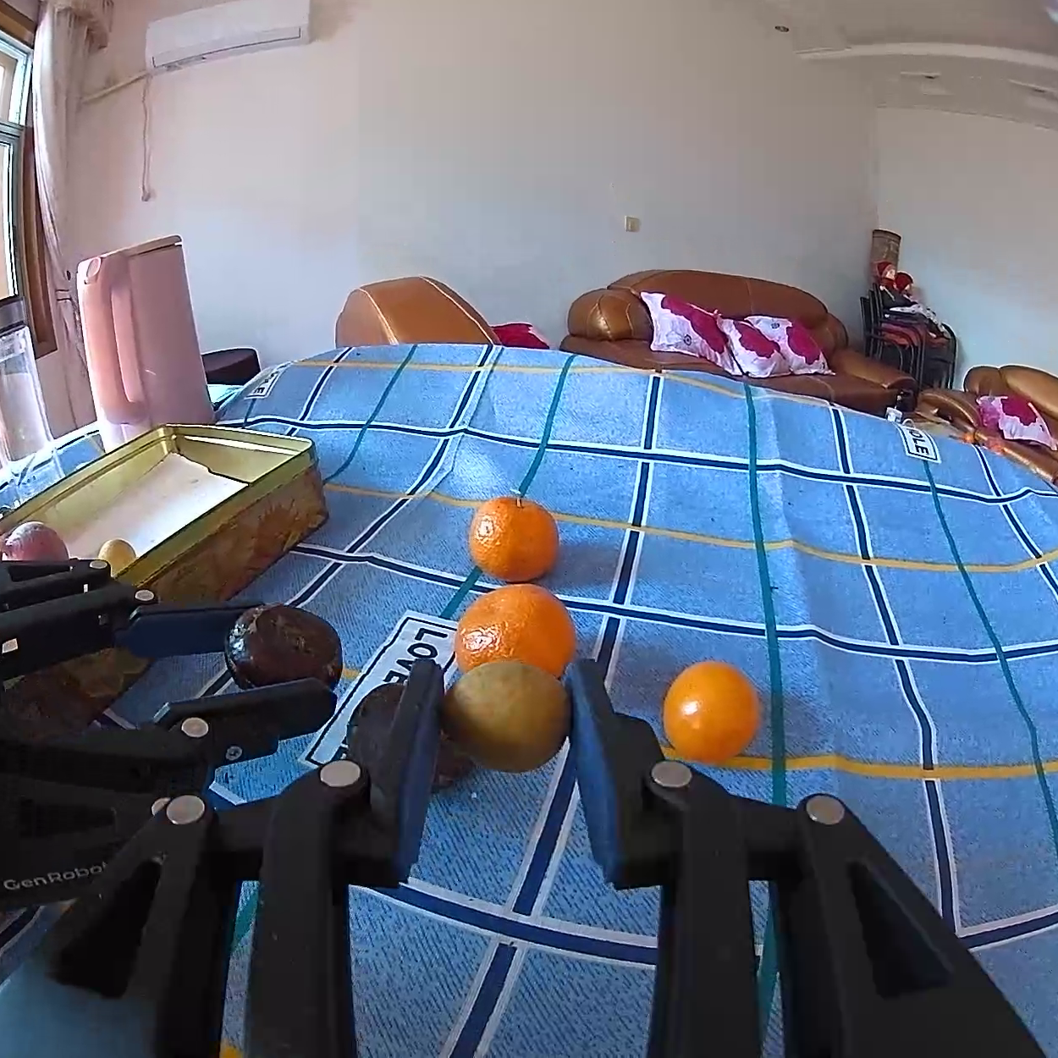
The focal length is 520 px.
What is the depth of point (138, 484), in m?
0.357
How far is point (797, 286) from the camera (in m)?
2.902
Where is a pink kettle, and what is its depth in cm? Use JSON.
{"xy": [147, 376], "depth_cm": 40.4}
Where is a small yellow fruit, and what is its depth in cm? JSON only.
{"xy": [119, 555], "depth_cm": 25.5}
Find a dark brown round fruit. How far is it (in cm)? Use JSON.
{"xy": [279, 643], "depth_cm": 14.9}
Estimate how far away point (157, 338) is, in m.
0.400
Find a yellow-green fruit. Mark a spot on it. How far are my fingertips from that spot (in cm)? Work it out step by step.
Where the fingertips would meet: at (503, 683), depth ≈ 12.9 cm
Yellow-green fruit: at (504, 712), depth ≈ 10.2 cm
Forward = object depth − fingertip depth = 10.2 − 12.9 = -2.7 cm
Right of the fingertips ≈ 0.0 cm
Down from the fingertips ≈ -0.2 cm
Straight-line distance = √(forward² + right² + down²) = √((-2.7)² + 0.0² + (-0.2)²) = 2.7 cm
